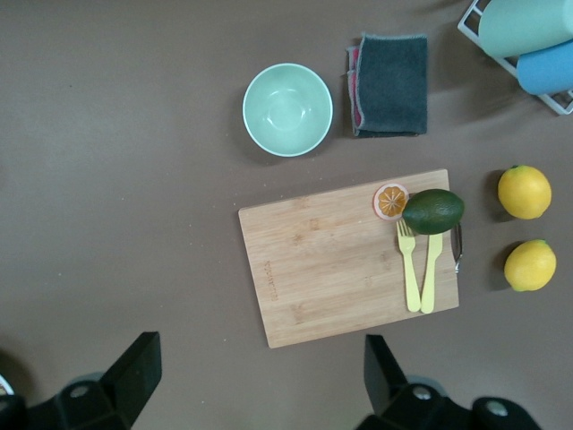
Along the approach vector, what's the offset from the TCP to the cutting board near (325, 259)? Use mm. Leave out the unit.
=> 381
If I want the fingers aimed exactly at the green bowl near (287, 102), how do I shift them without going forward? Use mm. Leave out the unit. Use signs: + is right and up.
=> 13, 183
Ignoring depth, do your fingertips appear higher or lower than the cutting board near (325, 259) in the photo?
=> lower
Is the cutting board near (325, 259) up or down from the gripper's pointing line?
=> down
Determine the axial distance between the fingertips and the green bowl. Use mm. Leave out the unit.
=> 356
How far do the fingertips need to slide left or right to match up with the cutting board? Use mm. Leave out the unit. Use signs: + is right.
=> 73
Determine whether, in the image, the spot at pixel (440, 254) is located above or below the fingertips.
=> above
